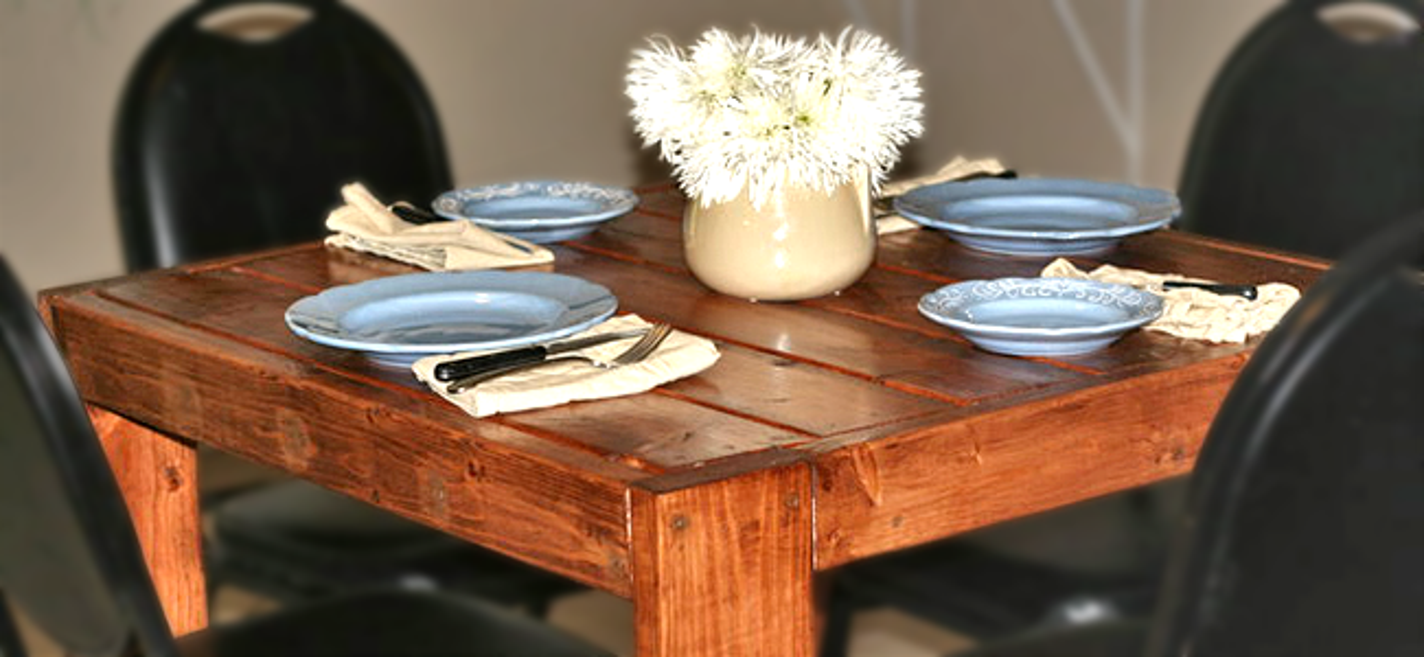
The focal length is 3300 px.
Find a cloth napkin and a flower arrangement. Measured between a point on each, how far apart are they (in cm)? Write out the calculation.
Cloth napkin: pixel (579, 375), depth: about 258.5 cm
Flower arrangement: pixel (774, 110), depth: about 272.5 cm
Gap in the image plane: about 26.7 cm
Depth gap = 272.5 - 258.5 = 14.0 cm
Total distance = sqrt(gap in the image plane^2 + depth gap^2) = sqrt(26.7^2 + 14.0^2) = 30.1 cm
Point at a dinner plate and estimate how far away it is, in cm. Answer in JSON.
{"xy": [450, 312], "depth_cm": 281.8}
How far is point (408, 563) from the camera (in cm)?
319.7
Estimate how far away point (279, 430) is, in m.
2.67
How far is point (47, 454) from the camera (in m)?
2.37
